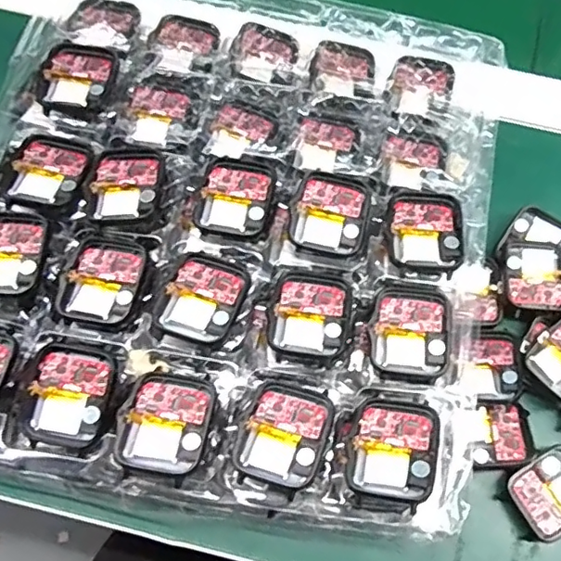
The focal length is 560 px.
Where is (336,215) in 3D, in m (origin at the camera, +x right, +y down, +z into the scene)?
(0.029, -0.033, 0.287)

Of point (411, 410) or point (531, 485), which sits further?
point (531, 485)

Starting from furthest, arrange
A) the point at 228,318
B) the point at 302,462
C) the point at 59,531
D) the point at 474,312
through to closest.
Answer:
the point at 59,531
the point at 474,312
the point at 228,318
the point at 302,462

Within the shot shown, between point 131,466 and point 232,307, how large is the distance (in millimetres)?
81

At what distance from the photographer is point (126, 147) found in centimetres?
30.3

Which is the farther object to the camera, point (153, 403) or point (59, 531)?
point (59, 531)

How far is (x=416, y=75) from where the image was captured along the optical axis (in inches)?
13.02

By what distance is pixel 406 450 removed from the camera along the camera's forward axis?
23.4 cm

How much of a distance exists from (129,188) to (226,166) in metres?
0.05

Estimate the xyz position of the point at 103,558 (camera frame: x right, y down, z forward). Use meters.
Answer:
(-0.165, 0.261, 0.528)

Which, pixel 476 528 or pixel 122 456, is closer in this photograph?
pixel 122 456

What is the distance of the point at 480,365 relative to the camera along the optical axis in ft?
0.97

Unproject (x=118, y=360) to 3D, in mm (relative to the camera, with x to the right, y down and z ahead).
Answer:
(-73, 36, 259)

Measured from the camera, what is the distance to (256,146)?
1.026ft

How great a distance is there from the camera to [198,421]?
0.25m

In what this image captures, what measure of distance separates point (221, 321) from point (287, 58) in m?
0.17

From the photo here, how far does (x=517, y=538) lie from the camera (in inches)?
10.75

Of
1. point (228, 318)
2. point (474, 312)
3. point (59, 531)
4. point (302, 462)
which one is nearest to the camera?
point (302, 462)

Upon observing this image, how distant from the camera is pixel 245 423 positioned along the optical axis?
0.24 meters

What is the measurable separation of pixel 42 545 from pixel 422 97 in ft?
3.06

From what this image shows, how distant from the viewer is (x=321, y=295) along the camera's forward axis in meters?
0.27

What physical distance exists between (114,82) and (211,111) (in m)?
0.05

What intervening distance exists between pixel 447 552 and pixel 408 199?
0.592ft
